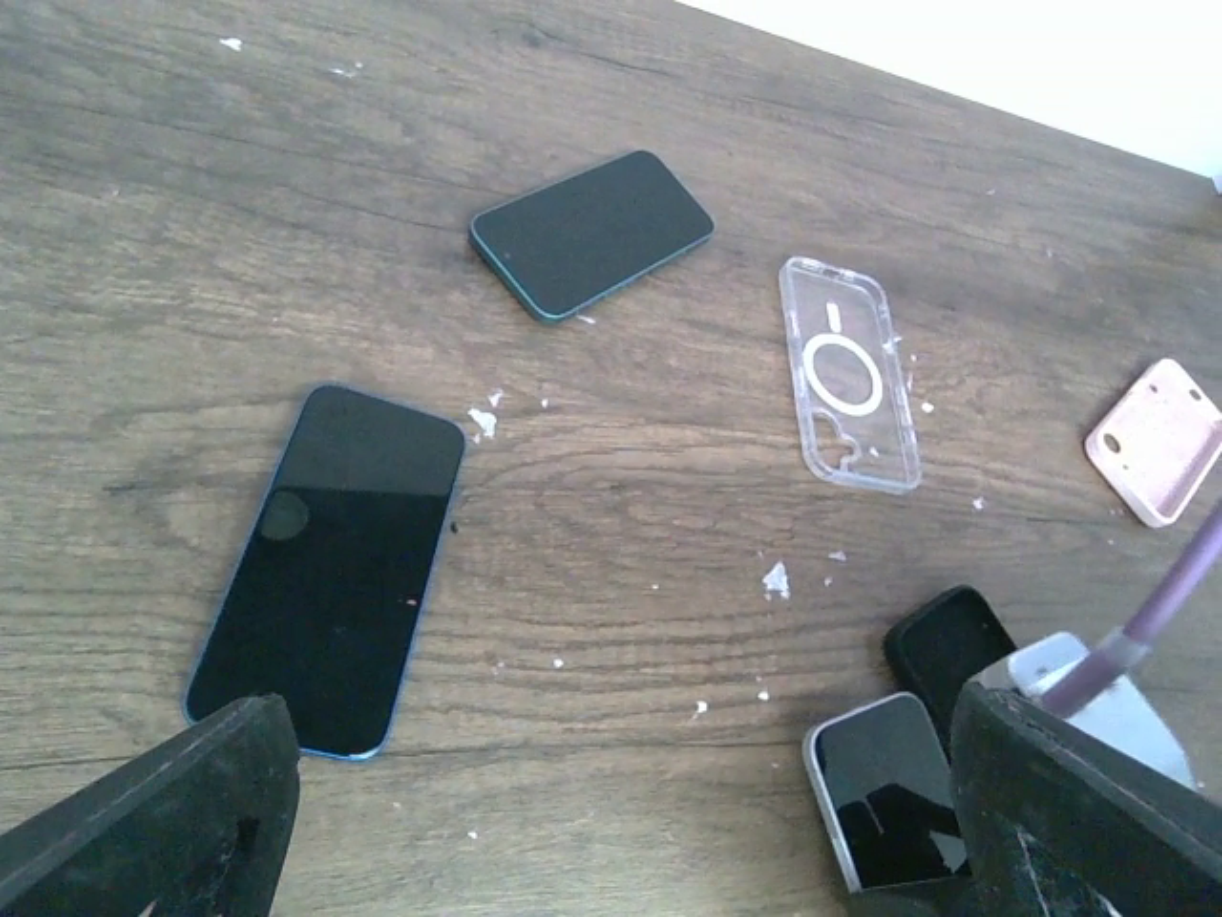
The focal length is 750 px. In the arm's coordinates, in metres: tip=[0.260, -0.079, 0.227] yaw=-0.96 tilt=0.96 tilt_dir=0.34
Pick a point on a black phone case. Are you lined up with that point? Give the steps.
Black phone case: pixel (951, 639)
Where the gripper would land if lowered vertically: (418, 811)
Offset right in the picture ≈ 0.264 m
Offset up in the picture ≈ 0.084 m
Picture right, in the arm's axes = (cos(yaw), sin(yaw)) = (cos(-0.96), sin(-0.96)) = (0.574, -0.819)
Picture up, in the arm's axes = (-sin(yaw), cos(yaw)) = (0.819, 0.574)
Move = offset right · picture right + offset up · picture up = 0.264 · (0.574, -0.819) + 0.084 · (0.819, 0.574) = (0.220, -0.168) m
Goal = tip + move = (0.260, -0.079) + (0.220, -0.168) = (0.480, -0.247) m
Distance to move = √(0.220² + (-0.168)²) = 0.277 m
Lined up (within 0.02 m)? 0.277 ≥ 0.02, so no
